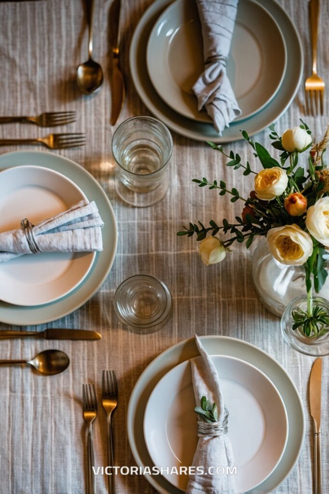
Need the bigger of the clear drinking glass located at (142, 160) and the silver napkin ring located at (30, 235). Between the silver napkin ring located at (30, 235) and the clear drinking glass located at (142, 160), the bigger item is the clear drinking glass.
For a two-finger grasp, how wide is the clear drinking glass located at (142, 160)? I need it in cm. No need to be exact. The true width of the clear drinking glass located at (142, 160) is 8 centimetres.
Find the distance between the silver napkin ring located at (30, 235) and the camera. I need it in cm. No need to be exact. The silver napkin ring located at (30, 235) appears at a camera distance of 101 centimetres.
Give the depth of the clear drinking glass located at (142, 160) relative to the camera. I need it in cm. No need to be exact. Seen from the camera, the clear drinking glass located at (142, 160) lies at a depth of 111 centimetres.
